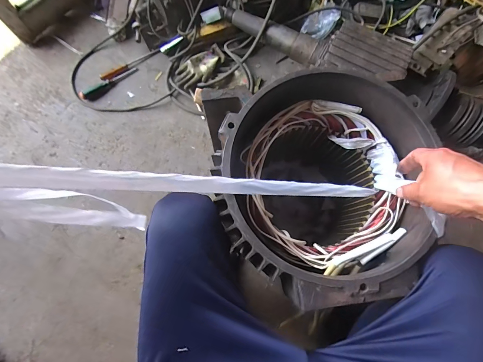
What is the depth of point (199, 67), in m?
0.94
